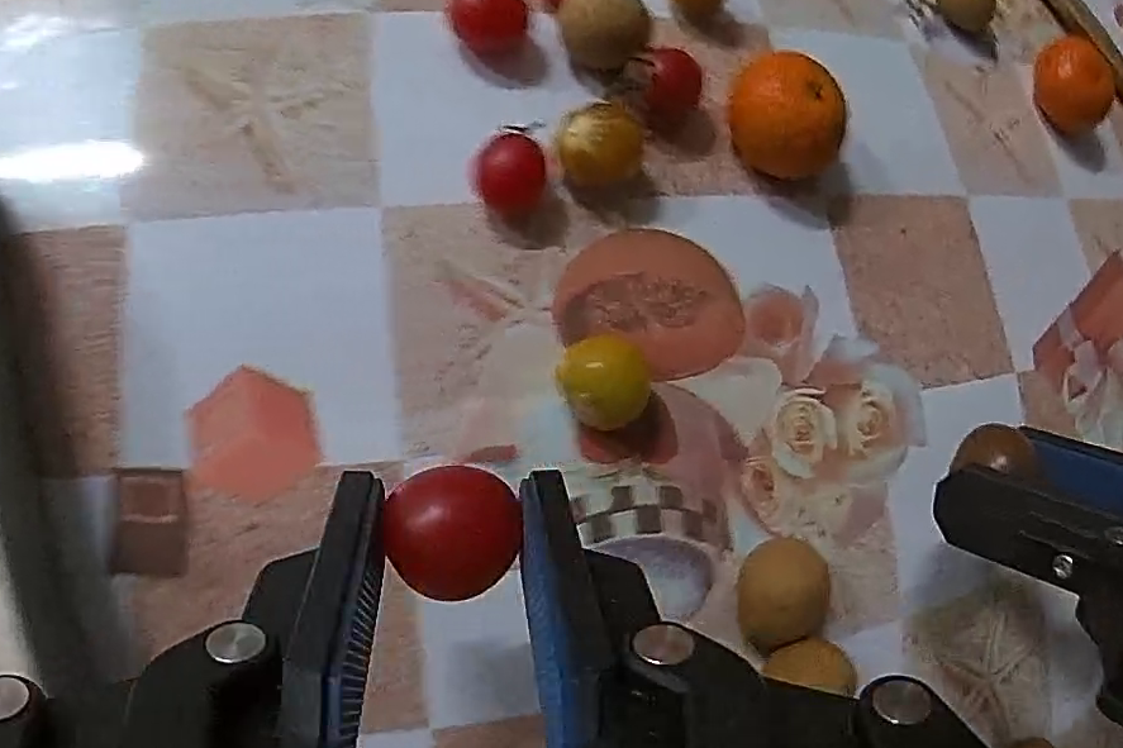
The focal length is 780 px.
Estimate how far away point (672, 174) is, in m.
0.210
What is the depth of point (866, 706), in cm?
6.4
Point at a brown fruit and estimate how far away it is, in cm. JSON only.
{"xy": [785, 580], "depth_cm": 15.8}
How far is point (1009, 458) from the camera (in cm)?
14.0
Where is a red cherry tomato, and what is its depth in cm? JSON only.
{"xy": [447, 523], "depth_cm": 11.1}
